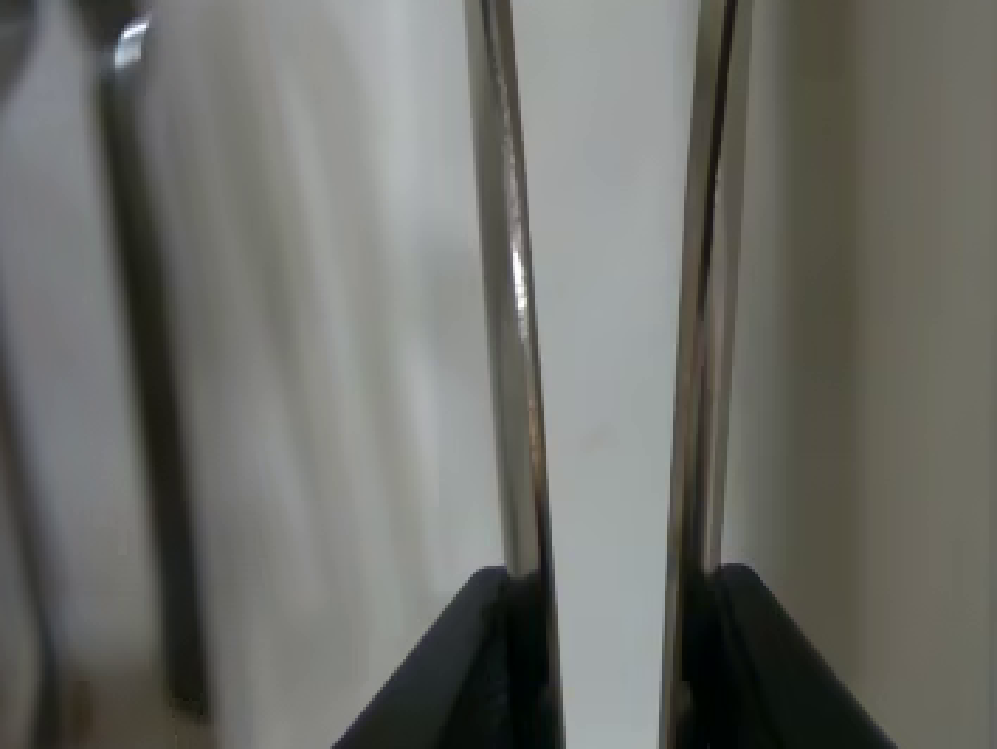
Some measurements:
> What is the depth gap between the gripper fingertips and the handle near (122, 66), along the approach direction only?
0.087m
> In the camera's picture, would you move the gripper up or down to point at the handle near (122, 66)?
up
> left or right of the gripper, the handle near (122, 66)?
left
